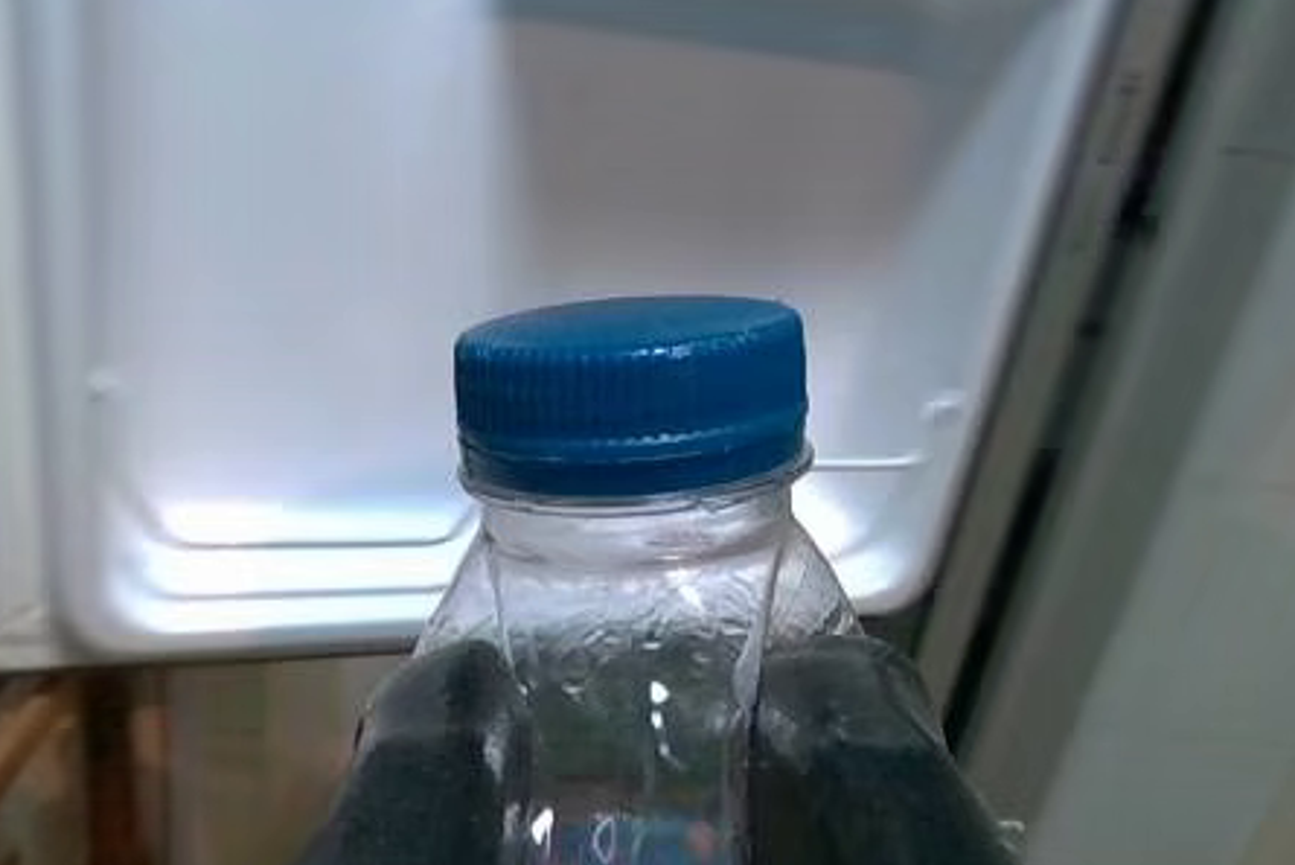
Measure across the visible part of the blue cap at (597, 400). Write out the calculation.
Actual size ≈ 2.7 cm
Endpoints: (458, 408), (807, 390)
Apparent size = √((807 − 458)² + (408 − 390)²) = 349 px
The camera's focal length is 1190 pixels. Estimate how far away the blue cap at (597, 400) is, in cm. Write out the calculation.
Distance = focal length × actual size ÷ apparent size = 1190 × 2.7 ÷ 349 = 9.2 cm
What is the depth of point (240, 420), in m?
0.387
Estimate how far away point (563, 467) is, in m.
0.088
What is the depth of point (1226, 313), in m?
0.924
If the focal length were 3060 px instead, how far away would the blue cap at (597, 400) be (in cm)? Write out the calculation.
Distance = focal length × actual size ÷ apparent size = 3060 × 2.7 ÷ 349 = 23.7 cm
